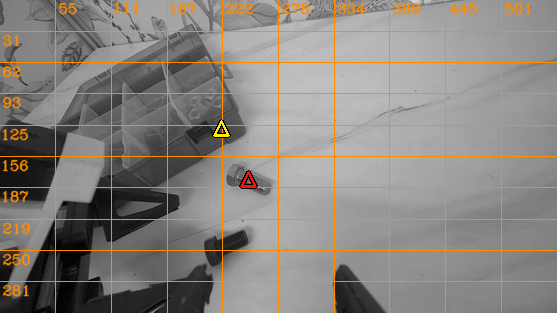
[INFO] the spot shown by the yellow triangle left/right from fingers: 6 centimetres left.
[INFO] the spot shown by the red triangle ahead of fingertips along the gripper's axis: 15 centimetres.
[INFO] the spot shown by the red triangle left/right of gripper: Left.
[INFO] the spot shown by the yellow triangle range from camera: 28 centimetres.
